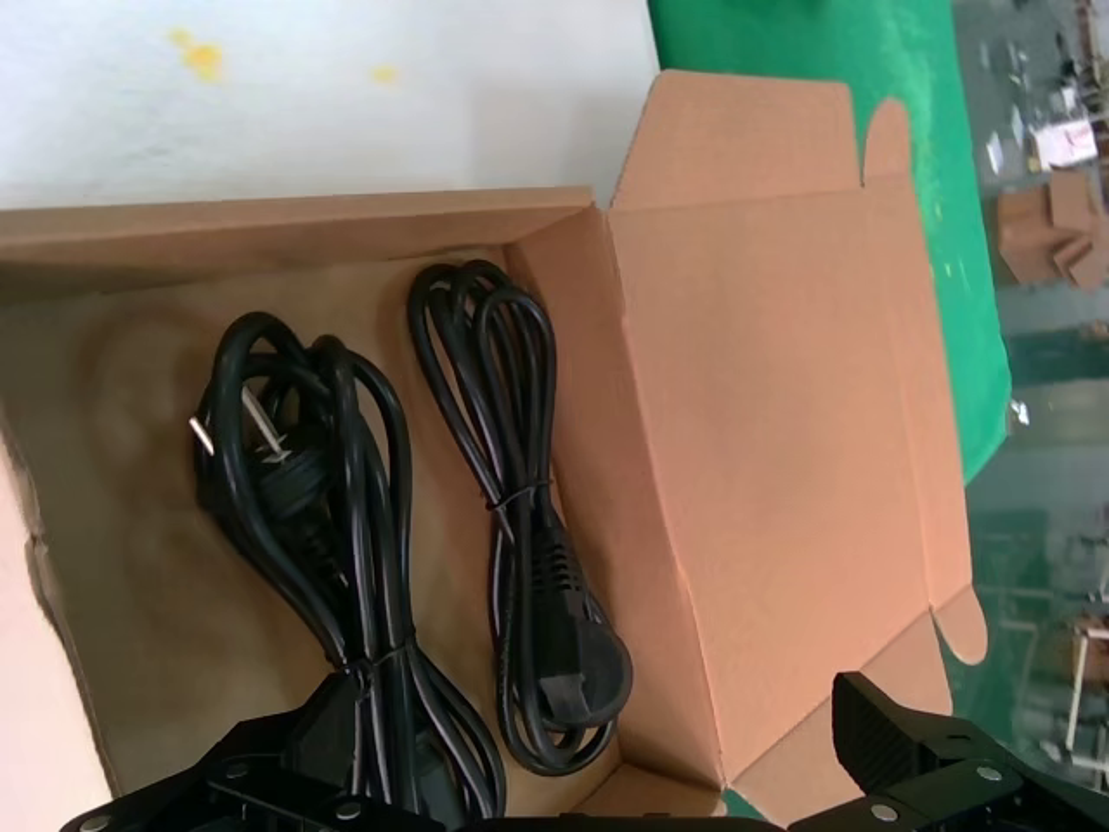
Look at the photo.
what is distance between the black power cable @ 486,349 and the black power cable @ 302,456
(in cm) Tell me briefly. Around 7.7 centimetres, point to point.
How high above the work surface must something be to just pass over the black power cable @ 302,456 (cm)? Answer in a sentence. Its top is 4.1 centimetres up.
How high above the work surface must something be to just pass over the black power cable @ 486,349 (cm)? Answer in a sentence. It reaches 6.1 centimetres.
